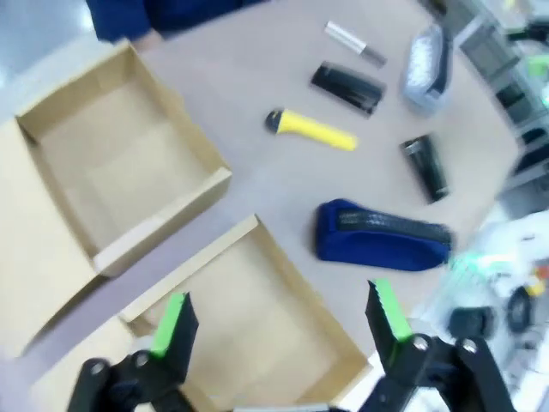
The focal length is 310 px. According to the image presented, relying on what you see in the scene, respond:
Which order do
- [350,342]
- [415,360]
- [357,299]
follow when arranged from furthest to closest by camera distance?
[357,299] → [350,342] → [415,360]

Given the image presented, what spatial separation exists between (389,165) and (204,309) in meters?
0.399

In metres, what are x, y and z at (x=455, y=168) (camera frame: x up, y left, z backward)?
(0.092, -0.397, -0.596)

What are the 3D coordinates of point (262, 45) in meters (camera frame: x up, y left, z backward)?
(0.304, 0.021, -0.520)

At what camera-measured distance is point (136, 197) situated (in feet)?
1.305

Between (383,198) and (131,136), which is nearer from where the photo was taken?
(131,136)

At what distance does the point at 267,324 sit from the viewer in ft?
1.338

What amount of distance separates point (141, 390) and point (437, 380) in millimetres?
102

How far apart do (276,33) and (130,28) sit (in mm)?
274

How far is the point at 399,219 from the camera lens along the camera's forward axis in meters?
0.411

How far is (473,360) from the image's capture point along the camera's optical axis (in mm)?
78

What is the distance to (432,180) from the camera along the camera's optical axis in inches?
20.22

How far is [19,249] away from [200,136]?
26.9 cm

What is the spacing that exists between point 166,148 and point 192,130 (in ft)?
0.219

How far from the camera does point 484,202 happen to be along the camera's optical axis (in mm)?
604

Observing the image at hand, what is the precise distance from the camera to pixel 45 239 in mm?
278

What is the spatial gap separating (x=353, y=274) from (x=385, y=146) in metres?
0.246

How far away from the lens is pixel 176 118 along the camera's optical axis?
0.406 meters

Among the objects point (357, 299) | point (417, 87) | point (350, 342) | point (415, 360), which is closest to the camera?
point (415, 360)

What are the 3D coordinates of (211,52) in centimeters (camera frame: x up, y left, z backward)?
(27.4, 10.9, -48.7)

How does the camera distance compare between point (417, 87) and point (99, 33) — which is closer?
point (99, 33)

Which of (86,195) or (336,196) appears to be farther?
(336,196)

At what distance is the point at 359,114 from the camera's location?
1.783 feet
